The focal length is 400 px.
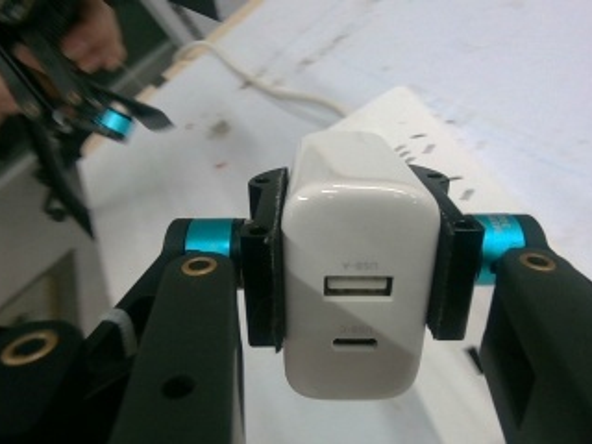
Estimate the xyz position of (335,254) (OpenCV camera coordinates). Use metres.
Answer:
(0.008, 0.007, 0.084)

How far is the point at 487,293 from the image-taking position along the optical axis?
0.179 m

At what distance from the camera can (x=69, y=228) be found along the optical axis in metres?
2.057

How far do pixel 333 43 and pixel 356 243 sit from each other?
36.9 cm

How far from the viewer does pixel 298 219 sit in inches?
3.21

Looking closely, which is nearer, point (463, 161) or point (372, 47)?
point (463, 161)

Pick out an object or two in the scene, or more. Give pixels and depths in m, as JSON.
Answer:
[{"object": "white USB charger", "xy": [361, 278], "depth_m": 0.086}]

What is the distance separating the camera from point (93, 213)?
1.477 feet

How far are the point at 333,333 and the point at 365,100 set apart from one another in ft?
0.912

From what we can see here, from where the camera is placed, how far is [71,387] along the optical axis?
0.055 meters

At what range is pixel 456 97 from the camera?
288 millimetres

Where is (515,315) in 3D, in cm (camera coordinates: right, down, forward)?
(3.8, 1.6, 6.8)

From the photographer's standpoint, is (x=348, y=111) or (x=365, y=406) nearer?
(x=365, y=406)

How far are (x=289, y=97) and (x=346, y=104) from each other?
67 mm

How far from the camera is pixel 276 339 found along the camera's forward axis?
90 millimetres

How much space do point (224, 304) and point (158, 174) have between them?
39.0cm

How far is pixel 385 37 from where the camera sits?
1.201ft

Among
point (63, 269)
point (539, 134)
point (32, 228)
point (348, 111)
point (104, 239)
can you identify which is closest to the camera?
point (539, 134)
